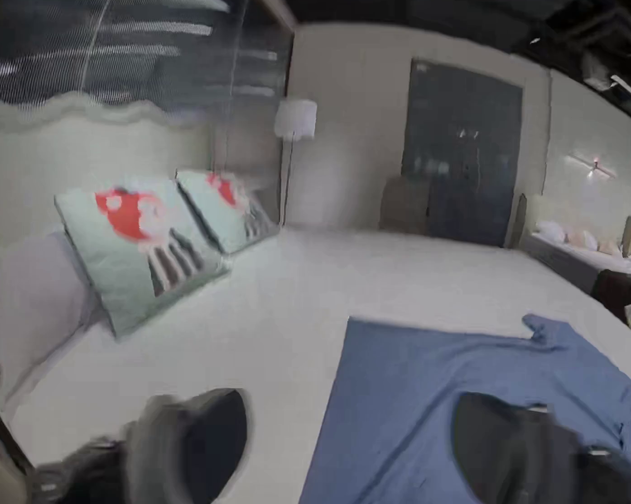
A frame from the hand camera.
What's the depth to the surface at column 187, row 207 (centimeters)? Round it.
97 cm
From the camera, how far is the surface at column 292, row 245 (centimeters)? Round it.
110 cm
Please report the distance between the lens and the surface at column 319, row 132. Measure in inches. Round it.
109 in
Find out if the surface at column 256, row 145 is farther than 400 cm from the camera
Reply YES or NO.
NO
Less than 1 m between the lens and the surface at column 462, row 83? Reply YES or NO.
NO
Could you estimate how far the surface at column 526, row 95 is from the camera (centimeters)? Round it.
206 cm
